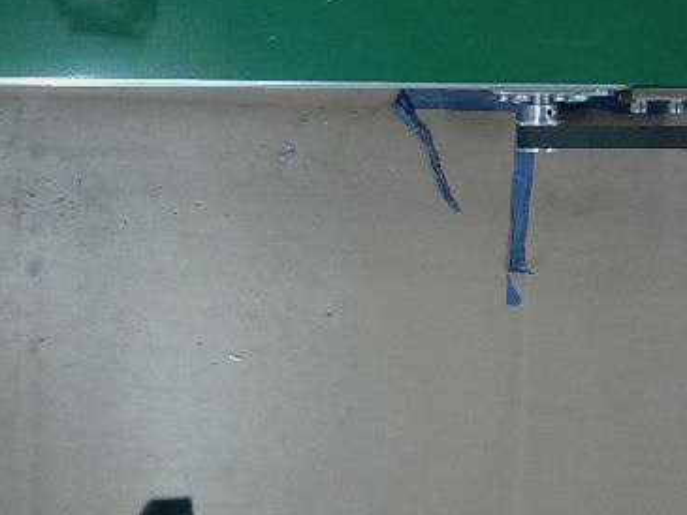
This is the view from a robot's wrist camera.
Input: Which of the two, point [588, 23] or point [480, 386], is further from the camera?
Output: point [480, 386]
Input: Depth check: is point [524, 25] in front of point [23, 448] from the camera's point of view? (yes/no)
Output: yes
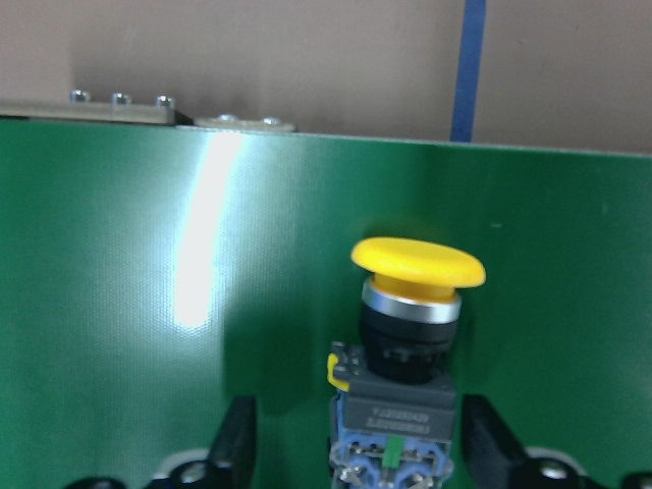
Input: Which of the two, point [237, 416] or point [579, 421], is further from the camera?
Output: point [579, 421]
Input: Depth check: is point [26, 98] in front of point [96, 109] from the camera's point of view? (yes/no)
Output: no
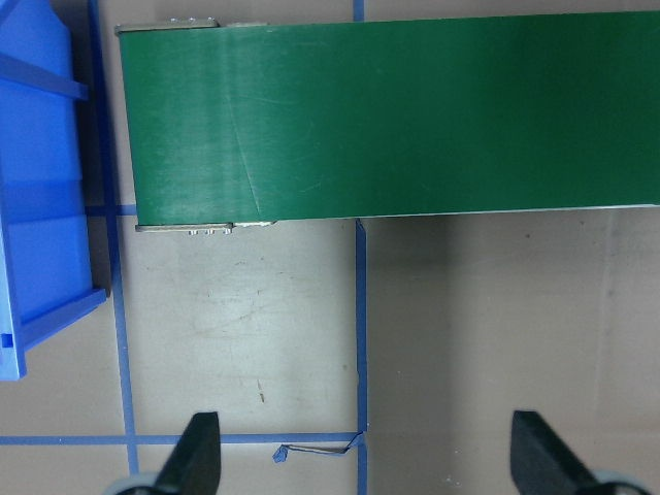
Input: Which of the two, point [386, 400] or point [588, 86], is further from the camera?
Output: point [386, 400]
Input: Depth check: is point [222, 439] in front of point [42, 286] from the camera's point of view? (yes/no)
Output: no
